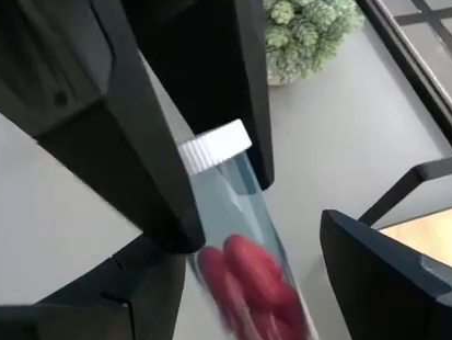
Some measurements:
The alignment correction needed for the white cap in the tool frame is 1.1 centimetres left and 3.4 centimetres up.
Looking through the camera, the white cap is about 7.5 centimetres away.
